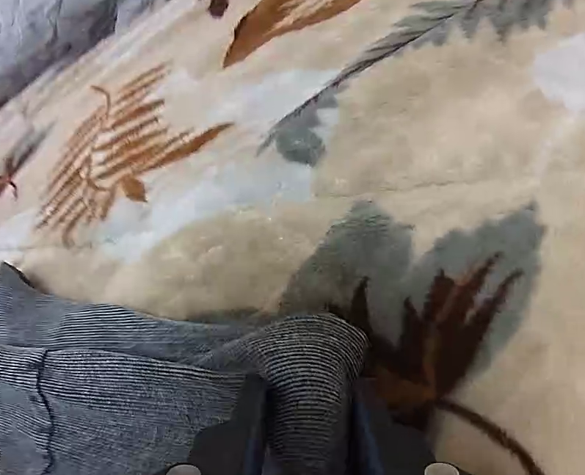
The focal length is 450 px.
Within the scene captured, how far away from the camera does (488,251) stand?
0.438 ft

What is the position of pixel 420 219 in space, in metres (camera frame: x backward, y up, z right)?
(-0.150, 0.007, 0.043)

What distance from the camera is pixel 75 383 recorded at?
0.141 m

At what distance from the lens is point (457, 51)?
18.5 cm

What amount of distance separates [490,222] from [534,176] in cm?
2.5

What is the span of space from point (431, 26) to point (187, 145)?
13.8 cm

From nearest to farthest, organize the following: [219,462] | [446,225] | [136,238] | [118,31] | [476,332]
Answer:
[219,462] → [476,332] → [446,225] → [136,238] → [118,31]

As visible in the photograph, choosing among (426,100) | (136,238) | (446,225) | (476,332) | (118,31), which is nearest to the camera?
(476,332)

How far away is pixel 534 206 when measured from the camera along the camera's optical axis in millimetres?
134

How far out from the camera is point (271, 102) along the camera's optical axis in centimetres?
21.6

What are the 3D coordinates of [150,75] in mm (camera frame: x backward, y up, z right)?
(-292, 115, -99)

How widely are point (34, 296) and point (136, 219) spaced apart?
6.4cm

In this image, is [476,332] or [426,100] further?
[426,100]

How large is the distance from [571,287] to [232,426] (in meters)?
0.103

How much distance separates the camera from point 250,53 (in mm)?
251

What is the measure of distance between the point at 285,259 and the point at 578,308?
10.1 centimetres

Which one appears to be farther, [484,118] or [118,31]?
[118,31]

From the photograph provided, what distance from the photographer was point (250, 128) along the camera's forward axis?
0.695 ft

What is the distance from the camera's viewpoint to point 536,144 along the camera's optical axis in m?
0.145

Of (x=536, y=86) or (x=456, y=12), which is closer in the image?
(x=536, y=86)

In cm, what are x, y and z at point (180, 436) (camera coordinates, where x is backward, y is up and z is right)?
(-12.4, -6.0, -3.4)

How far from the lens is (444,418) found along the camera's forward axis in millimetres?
113

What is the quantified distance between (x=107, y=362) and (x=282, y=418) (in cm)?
6.7
